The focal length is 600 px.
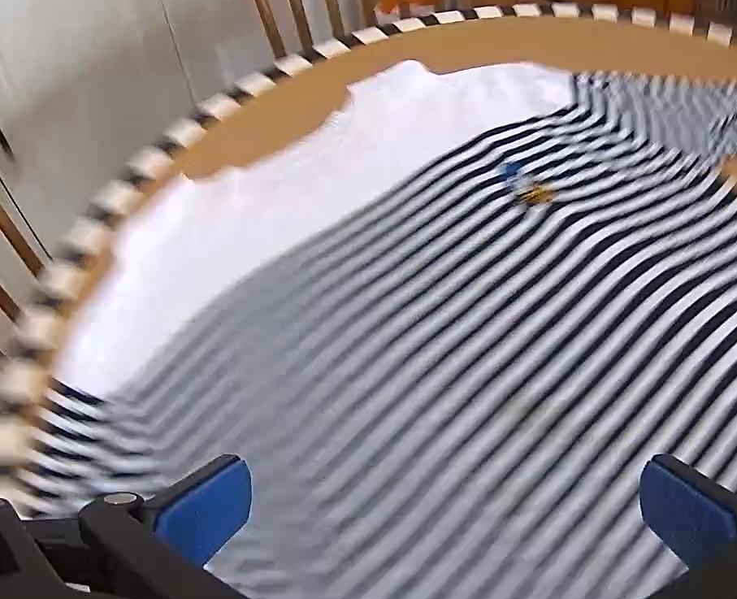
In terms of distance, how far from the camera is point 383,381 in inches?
12.86

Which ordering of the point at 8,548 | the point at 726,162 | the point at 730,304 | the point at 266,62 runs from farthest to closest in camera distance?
the point at 266,62
the point at 726,162
the point at 730,304
the point at 8,548

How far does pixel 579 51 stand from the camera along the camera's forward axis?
0.540m

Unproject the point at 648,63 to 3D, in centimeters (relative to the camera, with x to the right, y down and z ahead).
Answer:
(26.7, -23.5, 52.0)

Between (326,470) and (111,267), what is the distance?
0.760 feet

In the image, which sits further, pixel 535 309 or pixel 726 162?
pixel 726 162

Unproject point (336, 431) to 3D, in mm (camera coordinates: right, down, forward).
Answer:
(-17, 68, 311)

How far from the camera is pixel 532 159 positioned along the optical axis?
1.412 feet

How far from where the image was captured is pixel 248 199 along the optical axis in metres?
0.440

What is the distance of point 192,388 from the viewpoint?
0.341m

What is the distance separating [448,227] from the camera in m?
0.396

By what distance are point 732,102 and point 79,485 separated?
0.582 meters

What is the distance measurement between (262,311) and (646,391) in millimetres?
228

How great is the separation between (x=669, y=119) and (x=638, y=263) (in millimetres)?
177

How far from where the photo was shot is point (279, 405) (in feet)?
1.069

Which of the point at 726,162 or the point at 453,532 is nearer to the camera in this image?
the point at 453,532

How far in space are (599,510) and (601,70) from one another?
1.381ft

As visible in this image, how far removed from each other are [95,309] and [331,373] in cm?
17.6

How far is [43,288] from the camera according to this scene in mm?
423

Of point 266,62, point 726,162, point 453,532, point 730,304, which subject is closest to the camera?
point 453,532

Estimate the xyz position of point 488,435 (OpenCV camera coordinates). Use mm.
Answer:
(60, 68, 297)

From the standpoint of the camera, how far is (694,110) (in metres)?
0.452

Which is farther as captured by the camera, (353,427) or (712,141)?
(712,141)
